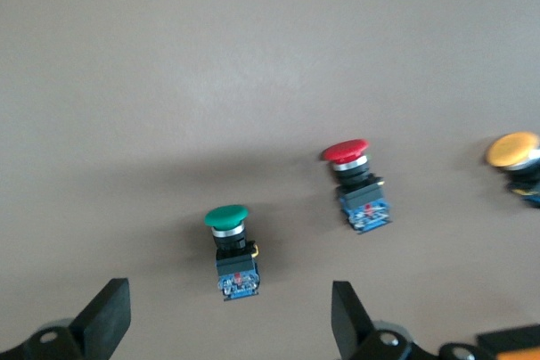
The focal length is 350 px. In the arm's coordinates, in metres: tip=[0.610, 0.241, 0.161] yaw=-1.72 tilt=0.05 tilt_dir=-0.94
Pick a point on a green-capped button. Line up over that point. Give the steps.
Green-capped button: pixel (224, 218)
Going straight down, the gripper lands at: (238, 220)
Error right in the image: about -0.012 m
Error up in the image: about 0.000 m
Image right, in the arm's axes = (cos(yaw), sin(yaw)) = (cos(-1.72), sin(-1.72)) = (-0.149, -0.989)
Image up, in the arm's axes = (-sin(yaw), cos(yaw)) = (0.989, -0.149)
Move = error right * image right + error up * image up = -0.012 * (-0.149, -0.989) + 0.000 * (0.989, -0.149) = (0.002, 0.012) m
New position = tip + move = (0.610, 0.241) + (0.002, 0.012) = (0.612, 0.253) m
Distance to move = sqrt(0.002^2 + 0.012^2) = 0.012 m
Lined up before the move (within 0.02 m)? 0.012 < 0.02, so yes
